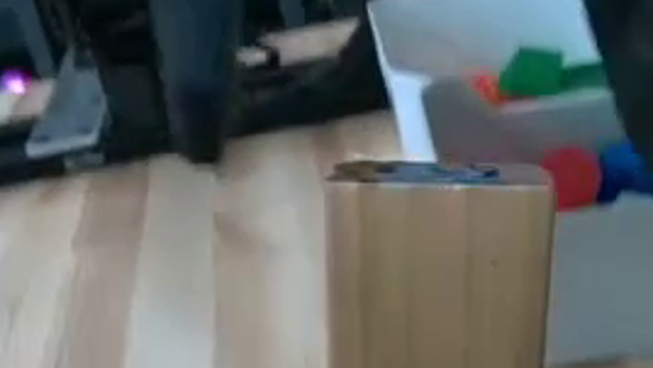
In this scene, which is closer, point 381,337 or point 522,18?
point 381,337

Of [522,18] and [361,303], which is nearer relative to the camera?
[361,303]

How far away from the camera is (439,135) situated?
0.39 m

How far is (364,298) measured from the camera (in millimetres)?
90

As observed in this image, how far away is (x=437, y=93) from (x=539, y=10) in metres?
0.17

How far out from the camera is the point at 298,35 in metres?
0.69

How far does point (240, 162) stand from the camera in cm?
53.4

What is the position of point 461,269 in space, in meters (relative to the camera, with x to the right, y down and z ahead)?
(0.015, 0.010, 0.088)

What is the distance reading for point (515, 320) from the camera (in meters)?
0.09

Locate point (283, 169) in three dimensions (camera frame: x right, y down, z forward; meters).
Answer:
(-0.027, -0.008, 0.514)

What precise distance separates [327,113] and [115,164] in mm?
152

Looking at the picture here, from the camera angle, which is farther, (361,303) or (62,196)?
(62,196)

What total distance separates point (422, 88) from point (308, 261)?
0.356ft

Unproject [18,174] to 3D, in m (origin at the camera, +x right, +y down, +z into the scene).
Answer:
(-0.211, -0.006, 0.553)

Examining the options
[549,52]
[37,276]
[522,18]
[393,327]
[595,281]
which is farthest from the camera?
[522,18]

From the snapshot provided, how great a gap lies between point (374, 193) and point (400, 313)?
14 millimetres

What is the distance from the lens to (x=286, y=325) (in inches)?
14.93

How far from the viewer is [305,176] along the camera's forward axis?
50.3 cm

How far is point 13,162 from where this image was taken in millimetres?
551

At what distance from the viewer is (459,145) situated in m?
0.40

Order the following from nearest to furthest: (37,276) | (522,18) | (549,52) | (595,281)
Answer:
(595,281) < (37,276) < (549,52) < (522,18)

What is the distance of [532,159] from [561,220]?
129mm
